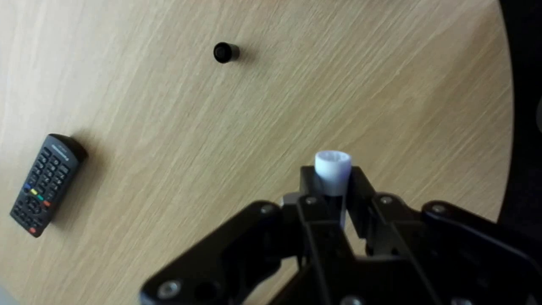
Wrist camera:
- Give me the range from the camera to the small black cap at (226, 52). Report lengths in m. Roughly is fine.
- Roughly 0.27 m from the viewpoint.
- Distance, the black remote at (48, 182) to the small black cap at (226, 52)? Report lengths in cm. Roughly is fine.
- Approximately 29 cm.
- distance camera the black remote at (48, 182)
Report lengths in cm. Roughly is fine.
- That's 38 cm.
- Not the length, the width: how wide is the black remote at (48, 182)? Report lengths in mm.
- Just about 52 mm.
